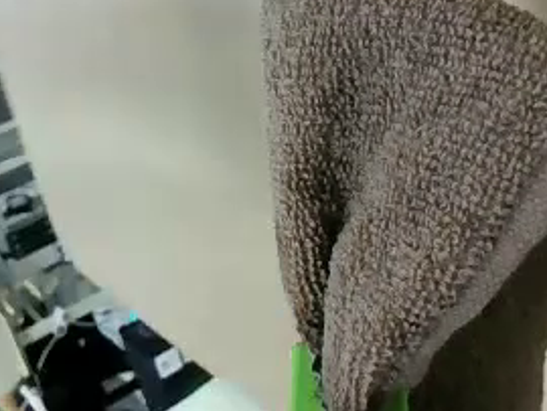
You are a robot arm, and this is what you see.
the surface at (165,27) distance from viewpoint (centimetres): 40.4
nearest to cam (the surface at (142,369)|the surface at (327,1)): surface at (327,1)
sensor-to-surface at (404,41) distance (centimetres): 11.1
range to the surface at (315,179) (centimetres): 12.3
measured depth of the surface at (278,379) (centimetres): 48.4
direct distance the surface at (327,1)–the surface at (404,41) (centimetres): 1.5
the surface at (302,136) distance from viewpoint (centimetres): 12.3
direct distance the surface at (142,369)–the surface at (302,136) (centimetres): 210.3
